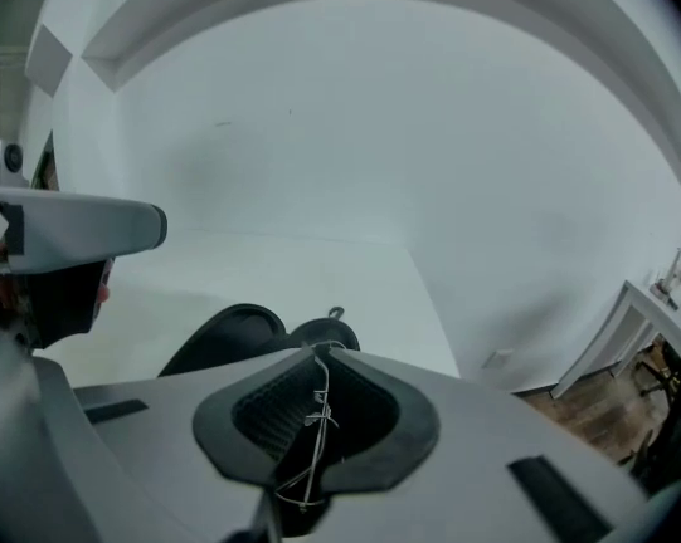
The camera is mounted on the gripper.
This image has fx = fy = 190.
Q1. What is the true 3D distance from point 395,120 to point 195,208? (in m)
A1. ~0.484m

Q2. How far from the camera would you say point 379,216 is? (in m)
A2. It's about 0.359m away.

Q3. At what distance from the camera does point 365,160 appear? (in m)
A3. Depth: 0.305m.

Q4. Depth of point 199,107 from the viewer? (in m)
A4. 0.256m from the camera.

